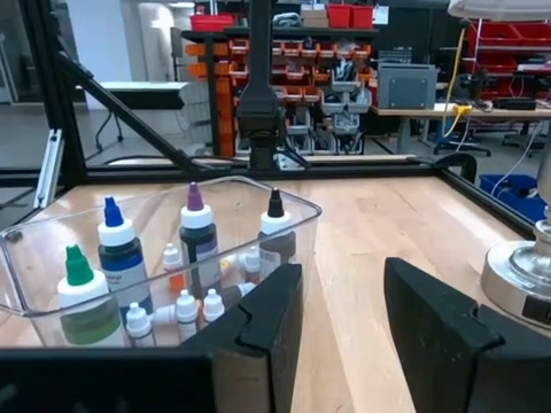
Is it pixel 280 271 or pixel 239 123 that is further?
pixel 239 123

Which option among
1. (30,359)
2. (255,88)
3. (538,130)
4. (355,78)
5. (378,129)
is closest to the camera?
(30,359)

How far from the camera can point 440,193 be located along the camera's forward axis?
0.655 metres

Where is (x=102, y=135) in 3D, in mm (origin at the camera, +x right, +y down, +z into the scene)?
(-1688, -693, 3799)

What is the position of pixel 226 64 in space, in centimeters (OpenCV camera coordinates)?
(-27.9, -82.2, 218.9)

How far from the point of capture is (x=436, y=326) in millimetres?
70

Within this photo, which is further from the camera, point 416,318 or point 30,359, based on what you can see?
point 416,318

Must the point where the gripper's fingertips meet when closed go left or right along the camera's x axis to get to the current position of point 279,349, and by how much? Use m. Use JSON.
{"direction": "left", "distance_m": 0.019}

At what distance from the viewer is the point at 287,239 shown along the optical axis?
0.323m

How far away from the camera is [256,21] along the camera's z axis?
0.664 meters

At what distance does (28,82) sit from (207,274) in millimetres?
5385

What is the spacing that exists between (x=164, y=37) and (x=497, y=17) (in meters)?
4.782

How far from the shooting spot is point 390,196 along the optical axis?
65.0cm

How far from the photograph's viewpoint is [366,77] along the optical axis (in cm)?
205.1

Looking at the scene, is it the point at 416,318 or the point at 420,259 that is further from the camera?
the point at 420,259

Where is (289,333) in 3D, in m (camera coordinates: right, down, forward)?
(0.003, 0.026, 0.076)

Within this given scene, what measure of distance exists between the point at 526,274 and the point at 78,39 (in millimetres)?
4877

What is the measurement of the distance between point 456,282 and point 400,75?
77.51 inches

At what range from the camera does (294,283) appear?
8.5 centimetres

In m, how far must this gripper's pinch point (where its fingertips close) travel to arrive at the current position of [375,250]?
0.381

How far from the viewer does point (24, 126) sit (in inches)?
157.78

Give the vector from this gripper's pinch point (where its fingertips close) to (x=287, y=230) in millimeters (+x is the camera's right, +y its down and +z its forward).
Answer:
(-9, 1, 212)

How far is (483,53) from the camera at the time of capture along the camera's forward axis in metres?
3.072

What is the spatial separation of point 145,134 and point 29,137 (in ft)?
11.532

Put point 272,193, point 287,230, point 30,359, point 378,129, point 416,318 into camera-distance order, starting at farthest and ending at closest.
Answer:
point 378,129
point 272,193
point 287,230
point 416,318
point 30,359

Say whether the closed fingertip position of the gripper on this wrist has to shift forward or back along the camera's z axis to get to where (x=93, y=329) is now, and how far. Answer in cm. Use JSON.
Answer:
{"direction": "forward", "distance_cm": 13.2}

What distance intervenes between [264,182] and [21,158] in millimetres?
2899
